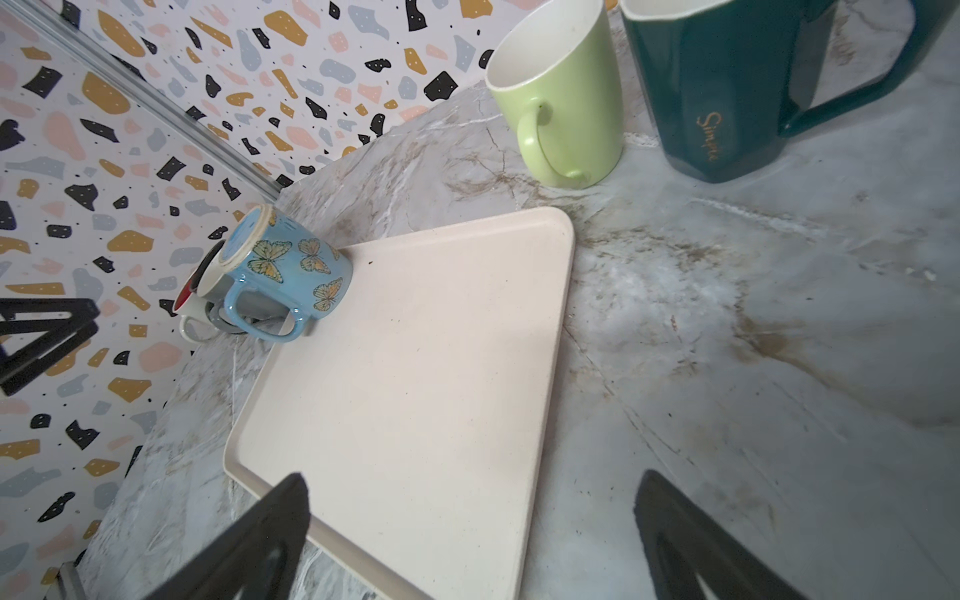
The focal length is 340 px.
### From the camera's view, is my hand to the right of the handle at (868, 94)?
no

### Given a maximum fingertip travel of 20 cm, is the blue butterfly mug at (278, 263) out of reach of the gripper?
yes

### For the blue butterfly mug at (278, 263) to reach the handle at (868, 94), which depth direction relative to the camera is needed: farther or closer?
closer

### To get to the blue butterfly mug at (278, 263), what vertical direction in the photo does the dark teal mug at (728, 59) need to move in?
down

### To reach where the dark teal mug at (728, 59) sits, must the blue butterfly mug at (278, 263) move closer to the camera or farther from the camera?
closer

